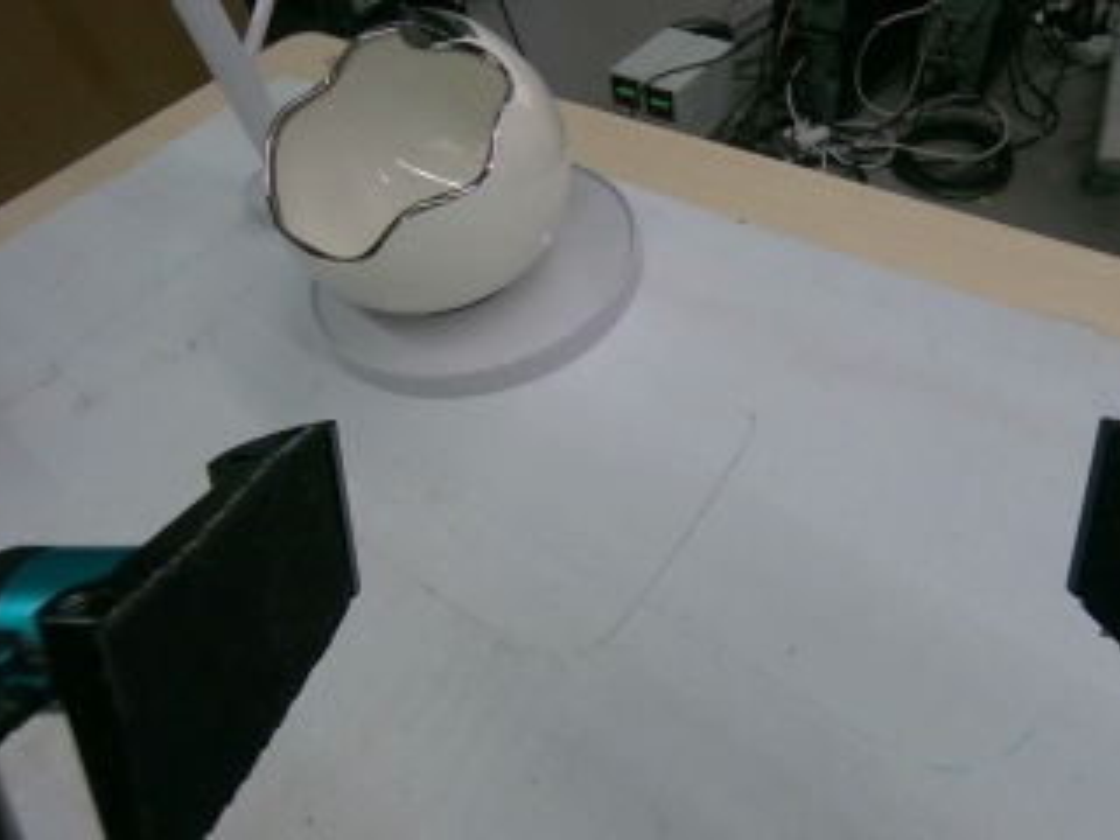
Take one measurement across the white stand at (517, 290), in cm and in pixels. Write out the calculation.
Actual span ≈ 15.4 cm
Opposite edges: (345, 367), (639, 237)
Span in pixels = √((639 − 345)² + (367 − 237)²) = 321 px
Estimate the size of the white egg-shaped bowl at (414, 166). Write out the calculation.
Actual span ≈ 11.8 cm
Opposite edges: (320, 268), (530, 68)
Span in pixels = √((530 − 320)² + (268 − 68)²) = 290 px
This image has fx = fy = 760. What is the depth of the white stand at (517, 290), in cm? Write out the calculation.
Depth = focal length × actual span ÷ span in pixels = 760 × 15.4 ÷ 321 = 36.5 cm
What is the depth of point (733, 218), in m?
0.401
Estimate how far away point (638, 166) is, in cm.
47.1
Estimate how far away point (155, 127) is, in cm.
58.2
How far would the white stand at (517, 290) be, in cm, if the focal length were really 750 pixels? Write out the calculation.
Depth = focal length × actual span ÷ span in pixels = 750 × 15.4 ÷ 321 = 36.0 cm
